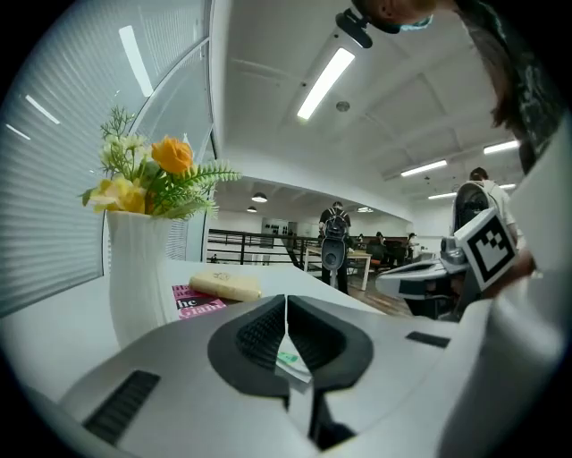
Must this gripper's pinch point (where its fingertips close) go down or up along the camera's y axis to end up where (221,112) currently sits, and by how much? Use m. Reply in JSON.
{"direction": "up", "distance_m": 1.829}

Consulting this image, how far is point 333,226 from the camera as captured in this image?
1827 millimetres

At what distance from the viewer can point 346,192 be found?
3.50 m

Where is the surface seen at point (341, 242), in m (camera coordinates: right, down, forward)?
(0.762, 0.180, 1.737)

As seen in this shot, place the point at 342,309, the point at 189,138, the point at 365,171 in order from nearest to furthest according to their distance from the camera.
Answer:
the point at 342,309 → the point at 189,138 → the point at 365,171

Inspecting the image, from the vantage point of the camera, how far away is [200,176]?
128mm

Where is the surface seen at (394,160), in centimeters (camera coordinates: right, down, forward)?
(330.6, -209.2, 316.9)

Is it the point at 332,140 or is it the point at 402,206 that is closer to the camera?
the point at 332,140

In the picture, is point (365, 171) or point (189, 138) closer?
point (189, 138)

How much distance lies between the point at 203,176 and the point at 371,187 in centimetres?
488.6

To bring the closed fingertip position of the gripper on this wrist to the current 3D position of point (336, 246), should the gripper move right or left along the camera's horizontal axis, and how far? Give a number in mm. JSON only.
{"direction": "right", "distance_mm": 679}

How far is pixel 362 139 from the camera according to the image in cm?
285.1

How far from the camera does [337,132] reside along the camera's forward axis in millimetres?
2827

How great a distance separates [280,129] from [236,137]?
1.07 metres

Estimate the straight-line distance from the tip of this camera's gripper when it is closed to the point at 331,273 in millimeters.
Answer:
2104

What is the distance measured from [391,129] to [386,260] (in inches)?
133.36

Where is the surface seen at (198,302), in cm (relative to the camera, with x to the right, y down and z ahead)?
(-23.2, 19.7, 30.0)

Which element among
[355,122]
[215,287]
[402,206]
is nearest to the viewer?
[215,287]

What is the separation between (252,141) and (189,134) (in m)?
2.04

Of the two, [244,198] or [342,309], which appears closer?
[342,309]

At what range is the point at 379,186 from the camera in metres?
4.00

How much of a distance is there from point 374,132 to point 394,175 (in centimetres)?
201.8

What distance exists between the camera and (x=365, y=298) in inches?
80.19

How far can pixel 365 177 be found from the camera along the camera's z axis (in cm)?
376.4

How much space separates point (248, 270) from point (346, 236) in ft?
4.88

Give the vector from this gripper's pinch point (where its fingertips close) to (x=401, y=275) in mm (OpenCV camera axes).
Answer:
(150, 8, 35)

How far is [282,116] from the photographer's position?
2516 millimetres
